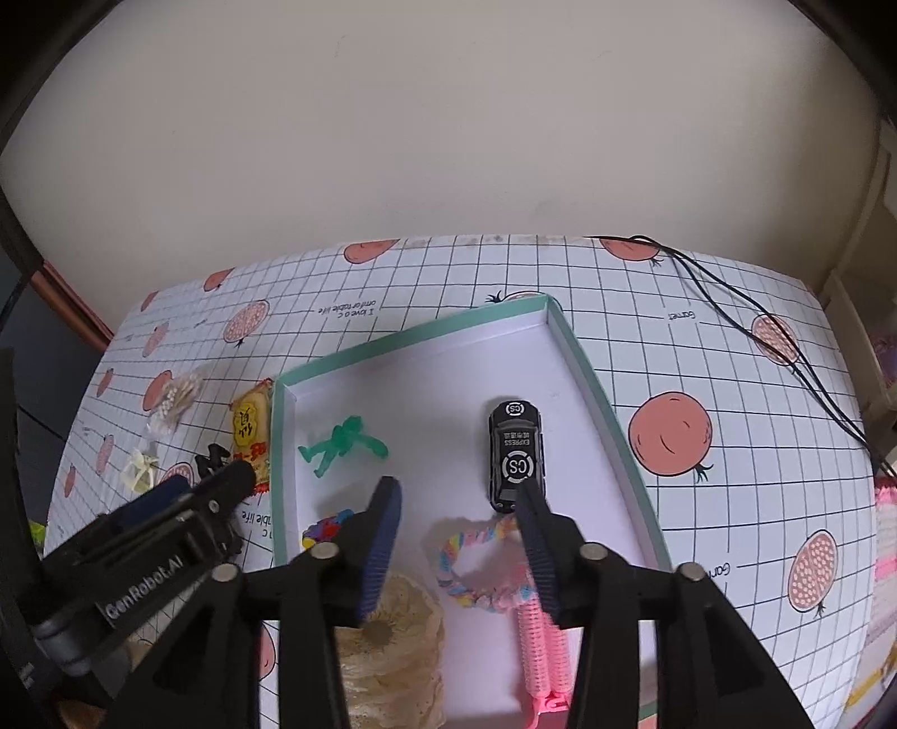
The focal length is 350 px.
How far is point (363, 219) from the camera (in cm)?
39.2
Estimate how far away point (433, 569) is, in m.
0.19
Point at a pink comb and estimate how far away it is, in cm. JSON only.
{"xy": [536, 645], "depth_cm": 14.1}
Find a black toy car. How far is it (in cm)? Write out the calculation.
Location: (514, 460)
Opposite edges: (489, 456), (544, 456)
Span in the image = 544 - 489 = 55 px
Actual span ≈ 3.2 cm
Depth = focal length × actual span / span in the image = 350 × 3.2 / 55 = 20.4 cm
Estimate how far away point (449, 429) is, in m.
0.24
